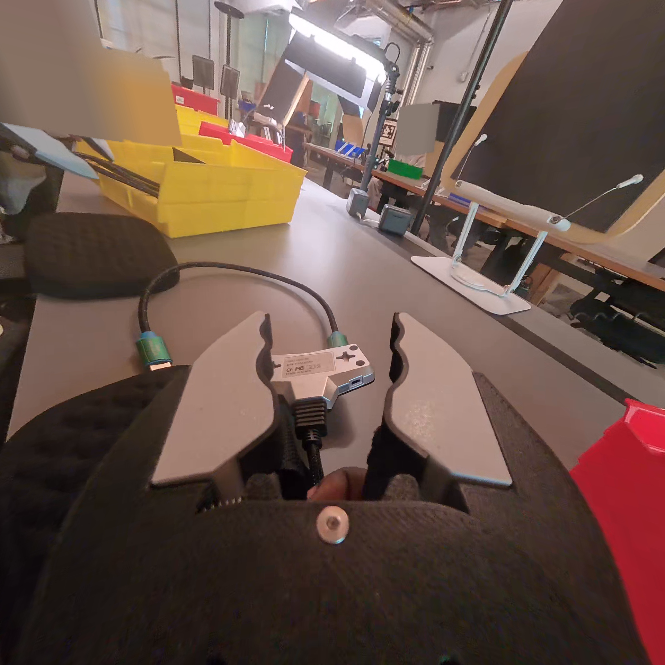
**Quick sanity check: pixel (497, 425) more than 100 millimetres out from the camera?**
No

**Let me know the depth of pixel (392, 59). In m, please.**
4.76

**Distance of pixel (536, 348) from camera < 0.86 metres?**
Yes

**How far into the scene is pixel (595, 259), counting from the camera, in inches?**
51

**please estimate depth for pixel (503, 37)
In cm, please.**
387

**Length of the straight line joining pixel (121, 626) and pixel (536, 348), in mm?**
515

